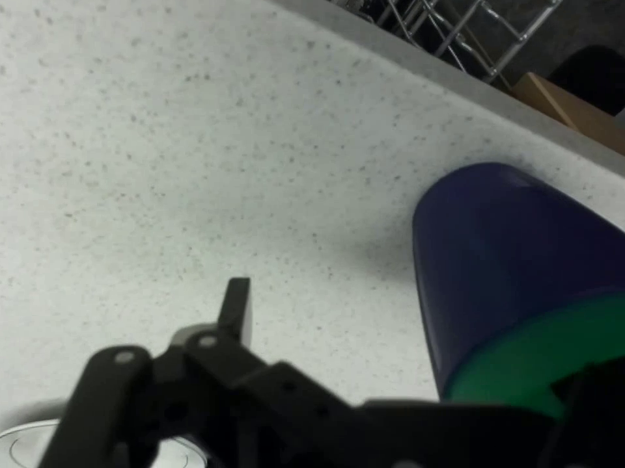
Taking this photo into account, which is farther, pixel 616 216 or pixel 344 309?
pixel 344 309

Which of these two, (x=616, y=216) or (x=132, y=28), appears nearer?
(x=132, y=28)

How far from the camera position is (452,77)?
175 mm

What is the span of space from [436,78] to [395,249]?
3.19 inches

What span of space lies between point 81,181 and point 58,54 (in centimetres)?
5.0

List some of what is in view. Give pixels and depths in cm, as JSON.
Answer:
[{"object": "countertop", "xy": [126, 163], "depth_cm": 17.3}]

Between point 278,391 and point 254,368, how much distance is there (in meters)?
0.011

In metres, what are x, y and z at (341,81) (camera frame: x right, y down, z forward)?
(0.009, -0.050, 0.158)

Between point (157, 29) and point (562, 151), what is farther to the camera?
point (562, 151)

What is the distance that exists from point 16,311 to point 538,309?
232 millimetres

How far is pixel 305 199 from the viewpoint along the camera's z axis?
19.3 cm

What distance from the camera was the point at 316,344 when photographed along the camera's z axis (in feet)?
0.902

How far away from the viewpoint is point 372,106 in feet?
0.544

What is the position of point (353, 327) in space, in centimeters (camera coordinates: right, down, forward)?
(2.3, 5.2, 26.5)

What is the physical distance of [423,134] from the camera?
17.6 cm

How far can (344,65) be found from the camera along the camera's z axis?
0.504 feet

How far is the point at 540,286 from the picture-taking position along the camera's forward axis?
122 millimetres

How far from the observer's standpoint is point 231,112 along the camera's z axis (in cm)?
16.1
